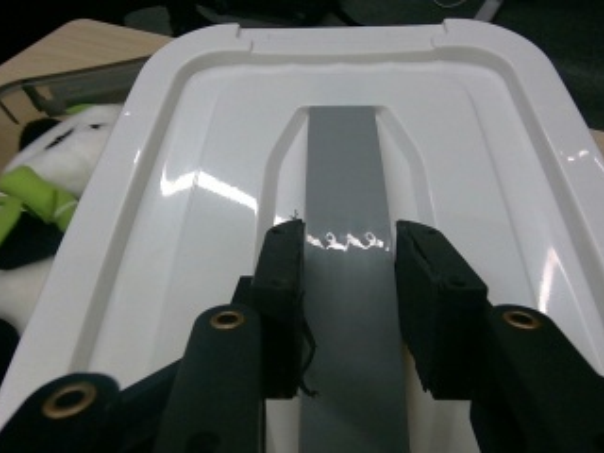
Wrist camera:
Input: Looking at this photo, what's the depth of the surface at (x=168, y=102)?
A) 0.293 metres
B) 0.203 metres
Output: B
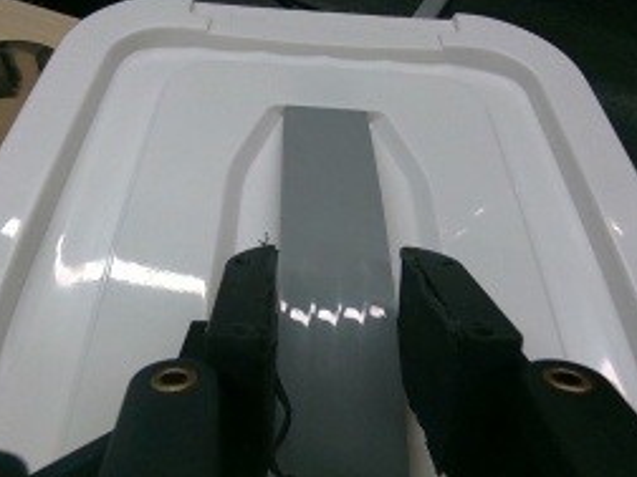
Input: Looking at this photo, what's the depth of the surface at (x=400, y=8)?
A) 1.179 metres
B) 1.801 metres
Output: B
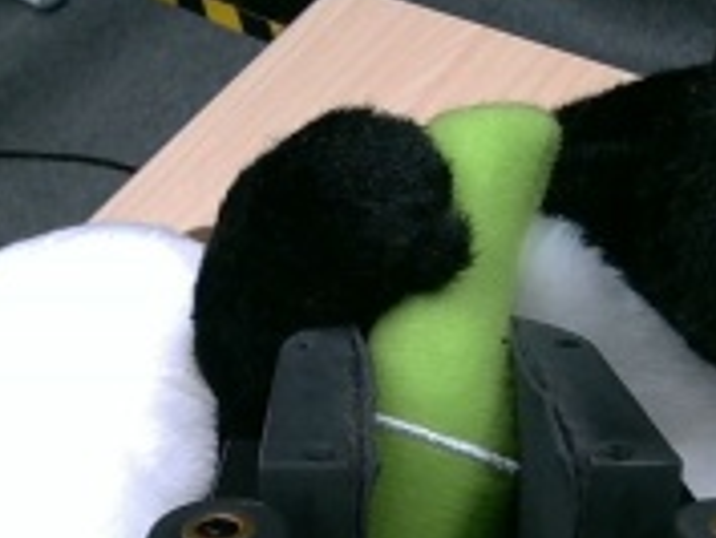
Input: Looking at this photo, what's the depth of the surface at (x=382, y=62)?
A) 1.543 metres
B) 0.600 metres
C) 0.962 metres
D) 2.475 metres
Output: B
